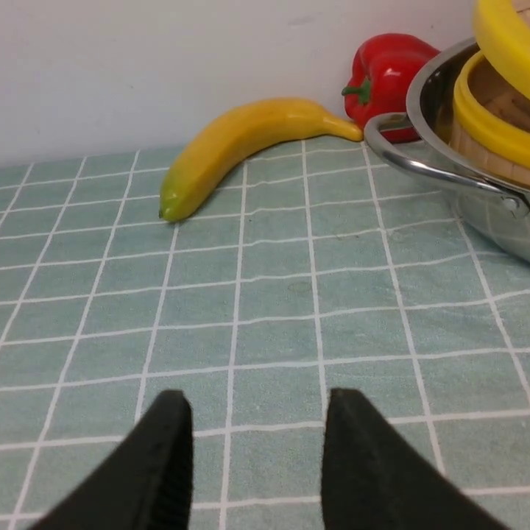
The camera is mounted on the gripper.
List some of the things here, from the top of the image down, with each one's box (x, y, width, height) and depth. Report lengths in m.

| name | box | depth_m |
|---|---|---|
| red bell pepper | [342, 33, 97, 110] | 0.476 |
| yellow banana | [159, 97, 204, 125] | 0.507 |

